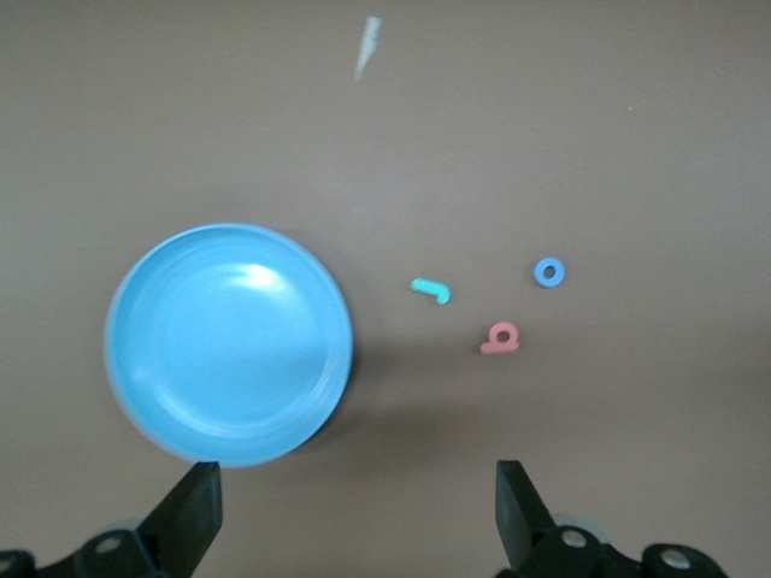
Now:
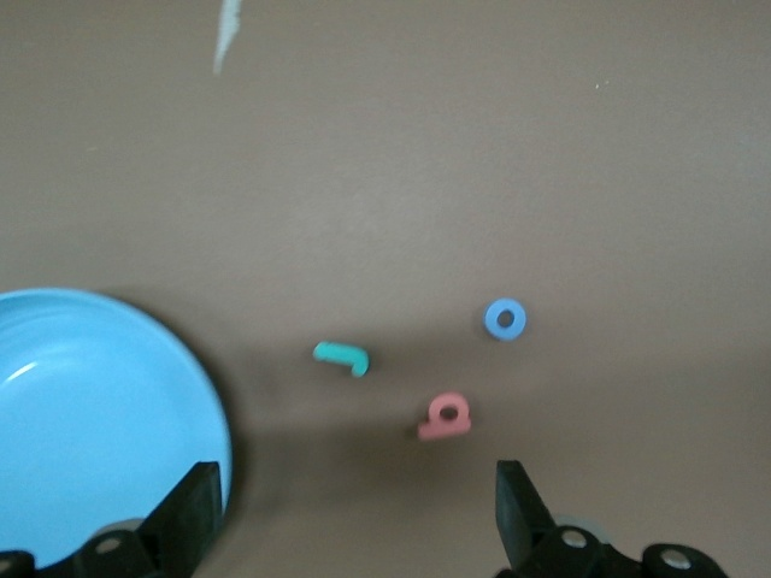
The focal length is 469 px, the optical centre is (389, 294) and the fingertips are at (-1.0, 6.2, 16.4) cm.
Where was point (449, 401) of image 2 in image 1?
[504, 327]
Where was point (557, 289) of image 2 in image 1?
[588, 254]
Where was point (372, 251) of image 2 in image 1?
[458, 216]
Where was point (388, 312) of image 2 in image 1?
[466, 260]
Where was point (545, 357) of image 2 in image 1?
[576, 302]
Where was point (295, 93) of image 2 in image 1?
[412, 98]
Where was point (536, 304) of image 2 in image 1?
[573, 264]
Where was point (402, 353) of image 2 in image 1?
[474, 290]
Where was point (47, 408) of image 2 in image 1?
[228, 306]
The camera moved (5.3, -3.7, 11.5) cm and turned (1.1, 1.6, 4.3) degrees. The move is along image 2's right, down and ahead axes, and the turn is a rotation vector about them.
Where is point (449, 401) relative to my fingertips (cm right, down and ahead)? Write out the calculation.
Match in image 1: (504, 327)
Lens distortion: small
Without the rotation = (504, 327) rotated by (-1.1, -1.6, -4.3) degrees = (493, 328)
Shift in y = 328 - 401 = -73 px
Pixels from centre = 328 - 294 = 34 px
Depth = (focal length * move down - pixels from centre * move ahead) / shift = (469 * (-3.7) - 34 * 11.5) / (-73) = (-1735.3 - 391) / (-73) = -2126.3 / (-73) = 29.1 cm
Right of the camera = (x - centre x) * depth / focal length = (449 - 389) * 29.1 / 469 = 3.7 cm
Down from the camera = (y - centre y) * depth / focal length = (401 - 294) * 29.1 / 469 = 6.6 cm
Offset = (right, down, depth) - fingertips = (3.7, 6.6, 29.1) - (-1.0, 6.2, 16.4) = (4.7, 0.4, 12.7) cm
Between the fingers? no
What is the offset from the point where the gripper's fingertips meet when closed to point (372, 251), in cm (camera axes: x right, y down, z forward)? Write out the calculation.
Match in image 1: (458, 216)
Lens distortion: small
Without the rotation = (458, 216) rotated by (-1.1, -1.6, -4.3) degrees = (439, 221)
Shift in x = 439 - 372 = 67 px
Pixels from centre = 439 - 389 = 50 px
Depth = (focal length * move right - pixels from centre * move ahead) / shift = (469 * 5.3 - 50 * 11.5) / 67 = (2485.7 - 575) / 67 = 1910.7 / 67 = 28.5 cm
Right of the camera = (x - centre x) * depth / focal length = (372 - 389) * 28.5 / 469 = -1.0 cm
Down from the camera = (y - centre y) * depth / focal length = (251 - 294) * 28.5 / 469 = -2.6 cm
Offset = (right, down, depth) - fingertips = (-1.0, -2.6, 28.5) - (-1.0, 6.2, 16.4) = (0.0, -8.8, 12.1) cm
Between the fingers? no
